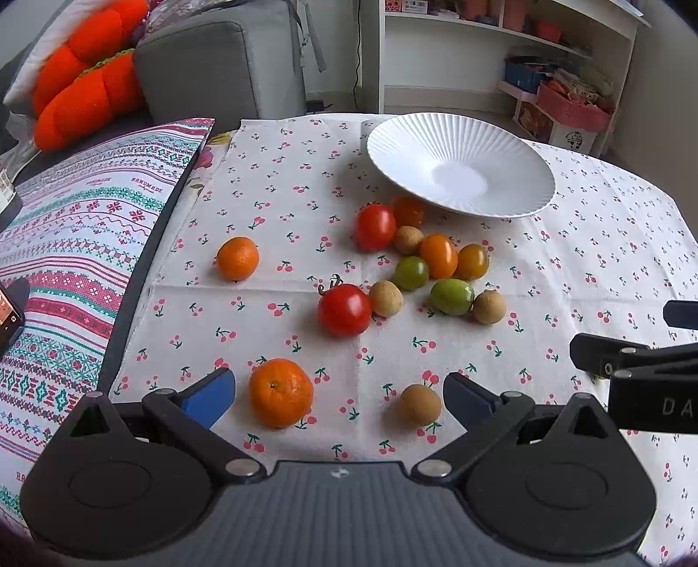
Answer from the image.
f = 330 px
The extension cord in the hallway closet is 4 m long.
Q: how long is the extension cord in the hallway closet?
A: 4 m
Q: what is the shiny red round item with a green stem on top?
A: a tomato
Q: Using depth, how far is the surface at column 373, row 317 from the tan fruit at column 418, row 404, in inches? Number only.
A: 3.3
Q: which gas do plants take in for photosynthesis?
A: carbon dioxide
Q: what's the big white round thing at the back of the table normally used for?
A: It's normally used for holding or serving food.
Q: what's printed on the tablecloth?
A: small red cherries
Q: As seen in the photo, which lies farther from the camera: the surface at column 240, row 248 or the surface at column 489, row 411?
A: surface at column 240, row 248
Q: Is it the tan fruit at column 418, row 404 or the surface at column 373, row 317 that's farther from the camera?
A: surface at column 373, row 317
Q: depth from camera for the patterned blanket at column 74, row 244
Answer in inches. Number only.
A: 8.8
